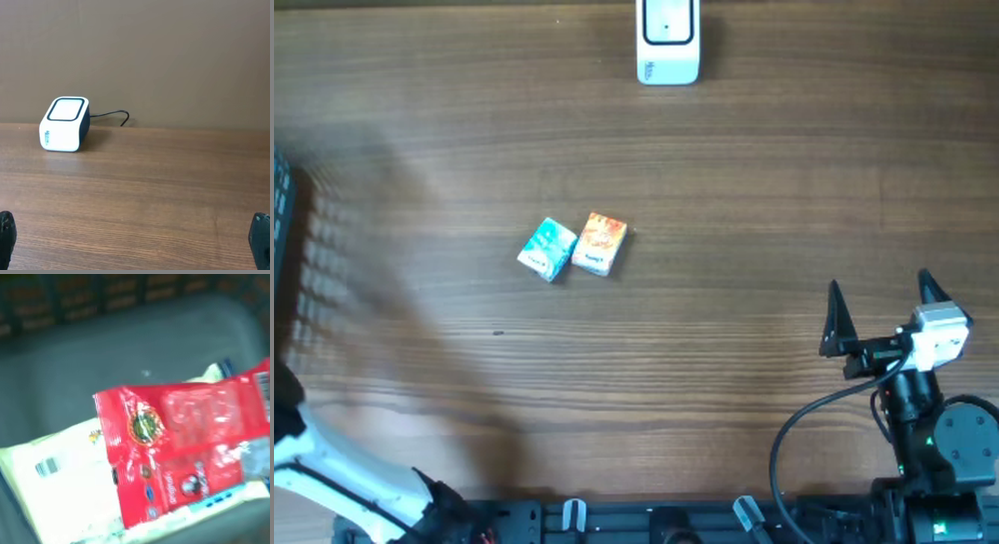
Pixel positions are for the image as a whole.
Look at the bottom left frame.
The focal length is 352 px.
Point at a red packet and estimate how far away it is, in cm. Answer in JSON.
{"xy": [190, 437], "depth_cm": 28.7}
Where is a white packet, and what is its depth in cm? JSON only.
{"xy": [62, 493], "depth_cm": 28.4}
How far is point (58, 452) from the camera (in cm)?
28.2
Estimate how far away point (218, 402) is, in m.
0.288
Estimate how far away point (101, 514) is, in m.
0.289
